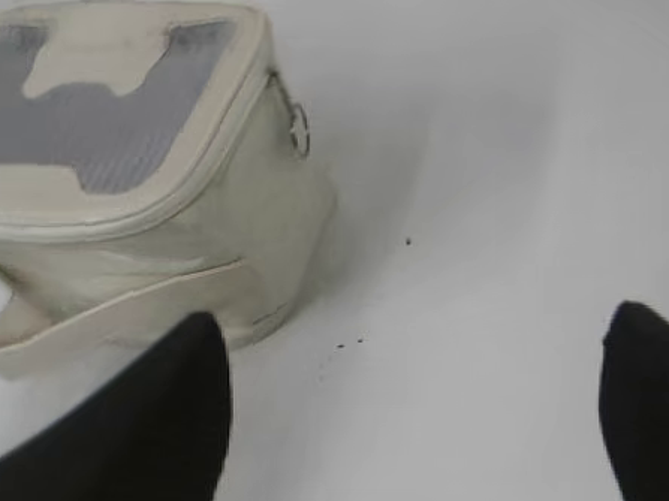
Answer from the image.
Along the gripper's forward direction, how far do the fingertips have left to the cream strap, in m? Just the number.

0.203

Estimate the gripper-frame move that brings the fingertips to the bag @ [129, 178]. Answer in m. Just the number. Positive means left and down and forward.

(+0.120, +0.044, +0.200)

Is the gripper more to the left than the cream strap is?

No.

